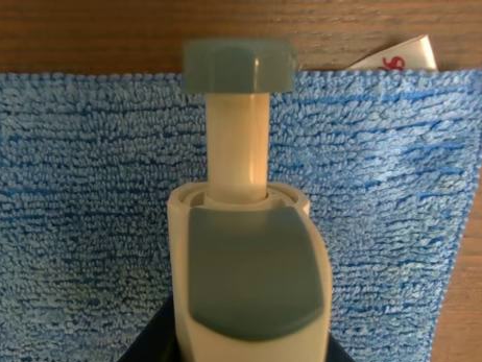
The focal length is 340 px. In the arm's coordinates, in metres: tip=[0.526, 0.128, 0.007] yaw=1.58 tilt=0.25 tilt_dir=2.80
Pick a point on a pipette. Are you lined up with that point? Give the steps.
Pipette: at (250, 273)
Where the gripper would land: (224, 294)
Offset right in the image: about 0.004 m
Offset up in the image: about 0.029 m
Image right, in the arm's axes = (cos(yaw), sin(yaw)) = (cos(1.58), sin(1.58)) = (-0.009, 1.000)
Image up, in the arm's axes = (-sin(yaw), cos(yaw)) = (-1.000, -0.009)
Move = offset right * image right + offset up * image up = 0.004 * (-0.009, 1.000) + 0.029 * (-1.000, -0.009) = (-0.029, 0.004) m
New position = tip + move = (0.526, 0.128) + (-0.029, 0.004) = (0.497, 0.132) m
Distance to move = sqrt((-0.029)^2 + 0.004^2) = 0.029 m
Lined up (within 0.02 m)? 0.029 >= 0.02, so no
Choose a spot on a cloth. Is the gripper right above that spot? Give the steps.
Cloth: at (33, 209)
Where the gripper would land: (224, 294)
Offset right in the image: about -0.055 m
Offset up in the image: about 0.029 m
Image right, in the arm's axes = (cos(yaw), sin(yaw)) = (cos(1.58), sin(1.58)) = (-0.009, 1.000)
Image up, in the arm's axes = (-sin(yaw), cos(yaw)) = (-1.000, -0.009)
Move = offset right * image right + offset up * image up = -0.055 * (-0.009, 1.000) + 0.029 * (-1.000, -0.009) = (-0.029, -0.055) m
New position = tip + move = (0.526, 0.128) + (-0.029, -0.055) = (0.497, 0.073) m
Distance to move = sqrt((-0.029)^2 + (-0.055)^2) = 0.062 m
Lined up (within 0.02 m)? 0.062 >= 0.02, so no
